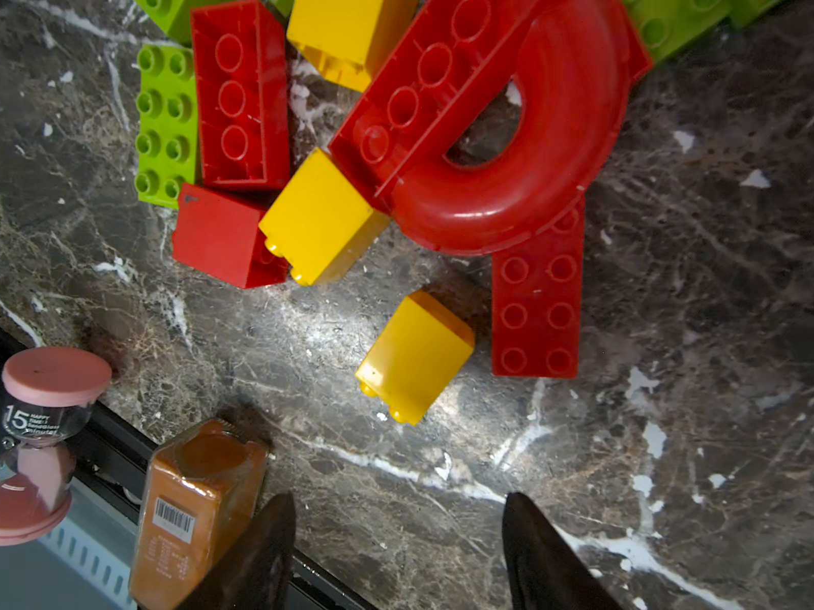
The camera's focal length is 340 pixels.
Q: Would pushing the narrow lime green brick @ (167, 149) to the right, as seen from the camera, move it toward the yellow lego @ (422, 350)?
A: Yes
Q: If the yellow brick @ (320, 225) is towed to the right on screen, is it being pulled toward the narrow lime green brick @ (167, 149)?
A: No
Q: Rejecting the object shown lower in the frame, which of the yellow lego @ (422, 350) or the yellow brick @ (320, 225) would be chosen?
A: The yellow brick
